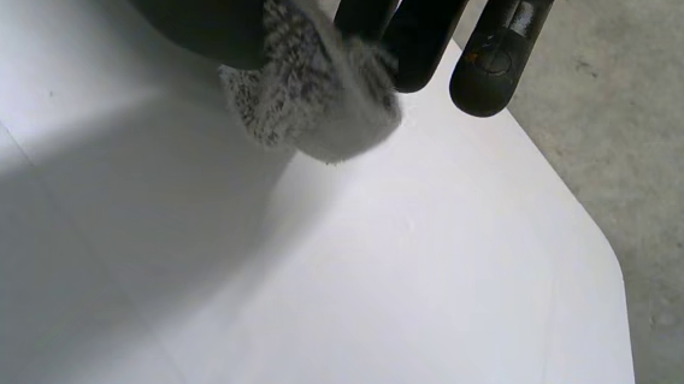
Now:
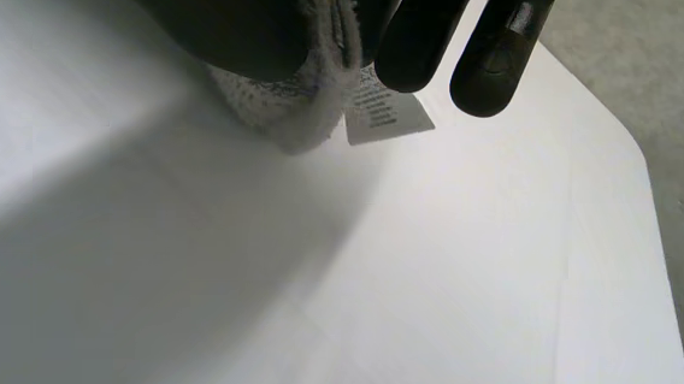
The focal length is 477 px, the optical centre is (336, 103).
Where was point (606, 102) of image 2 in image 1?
[589, 210]
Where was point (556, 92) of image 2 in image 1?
[545, 201]
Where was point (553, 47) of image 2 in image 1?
[544, 149]
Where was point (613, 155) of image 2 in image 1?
[593, 274]
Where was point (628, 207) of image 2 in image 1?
[604, 337]
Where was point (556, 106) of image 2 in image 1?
[544, 219]
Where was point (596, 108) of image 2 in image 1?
[580, 219]
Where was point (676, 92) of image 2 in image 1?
[658, 212]
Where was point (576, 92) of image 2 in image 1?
[562, 200]
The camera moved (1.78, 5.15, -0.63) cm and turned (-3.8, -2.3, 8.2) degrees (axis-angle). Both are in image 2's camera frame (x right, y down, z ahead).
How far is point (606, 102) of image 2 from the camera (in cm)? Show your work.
In image 1: (589, 210)
Lens distortion: small
Corrected for the turn = (589, 210) rotated by (3.8, 2.3, -8.2) degrees = (622, 141)
Parallax in y = 141 - 102 = 39 px
Pixels from centre = 141 - 103 = 38 px
Depth = (focal length · move down - pixels from centre · move ahead) / parallax = (477 · 5.15 - 38 · (-0.63)) / 39 = (2456.55 - (-23.94)) / 39 = 2480.49 / 39 = 63.6 cm
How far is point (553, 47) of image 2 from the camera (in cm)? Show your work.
In image 1: (544, 149)
Lens distortion: small
Corrected for the turn = (544, 149) rotated by (3.8, 2.3, -8.2) degrees = (569, 86)
Parallax in y = 86 - 47 = 39 px
Pixels from centre = 86 - 103 = -17 px
Depth = (focal length · move down - pixels from centre · move ahead) / parallax = (477 · 5.15 - (-17) · (-0.63)) / 39 = (2456.55 - 10.71) / 39 = 2445.84 / 39 = 62.7 cm
